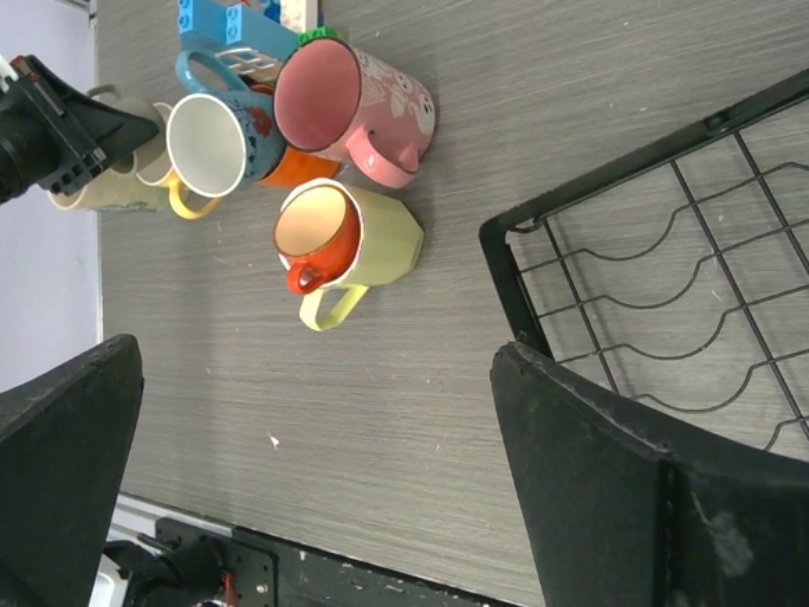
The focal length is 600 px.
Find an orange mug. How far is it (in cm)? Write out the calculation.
Pixel: (315, 231)
Edge pixels: (278, 250), (360, 225)
Size in pixels = √((360 - 278)² + (250 - 225)²) = 86 px
Physical size ≈ 6.4 cm
Distance = focal length · physical size / size in pixels = 600 · 6.4 / 86 = 44.7 cm
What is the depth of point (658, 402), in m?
0.389
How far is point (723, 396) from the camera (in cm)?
37.1
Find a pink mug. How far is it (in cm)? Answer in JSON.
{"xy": [353, 107], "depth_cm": 43.1}
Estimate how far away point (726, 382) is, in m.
0.370
